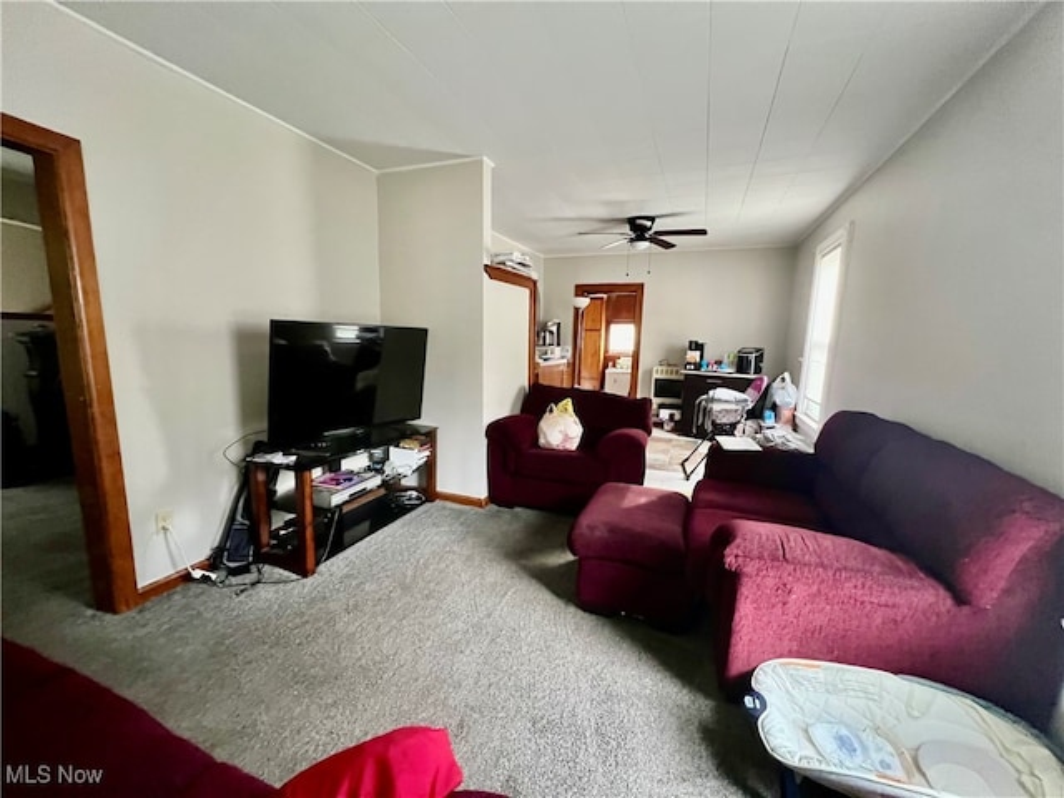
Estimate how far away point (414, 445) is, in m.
3.01
